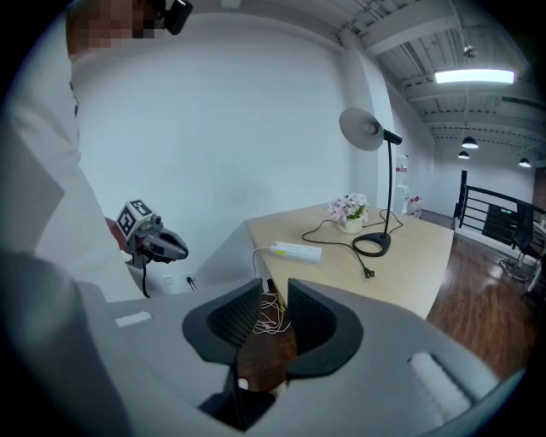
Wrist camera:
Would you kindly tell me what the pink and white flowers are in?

The flowers are in a small pale pot.

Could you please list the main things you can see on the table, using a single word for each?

Lamp, flowers, pot, cord, plug

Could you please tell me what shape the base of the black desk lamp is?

The base of the lamp is round and flat, like a disc.

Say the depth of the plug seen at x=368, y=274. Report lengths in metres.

0.321 m

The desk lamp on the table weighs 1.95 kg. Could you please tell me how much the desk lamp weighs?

1.95 kg

